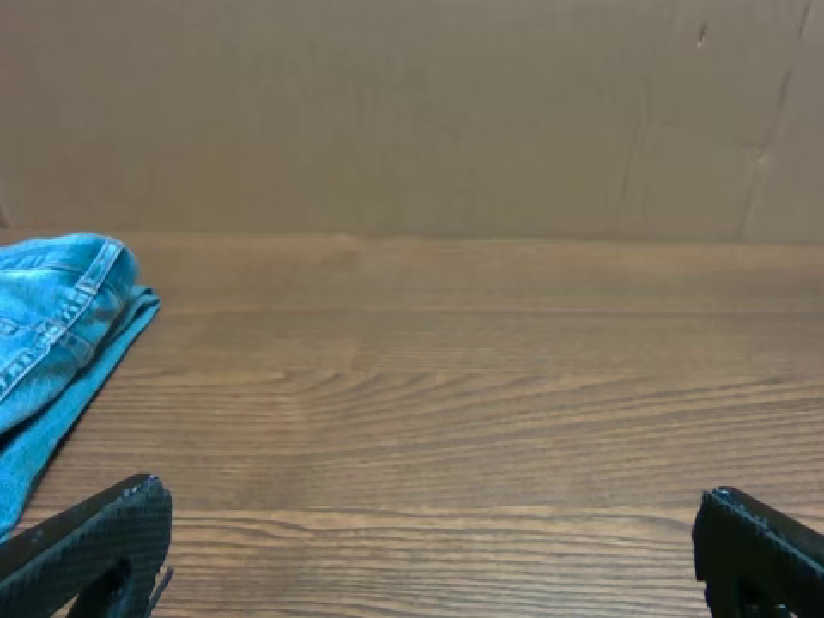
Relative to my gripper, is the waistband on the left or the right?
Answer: Left
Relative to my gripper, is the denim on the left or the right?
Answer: Left
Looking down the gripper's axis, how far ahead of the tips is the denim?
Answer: 24.4 centimeters
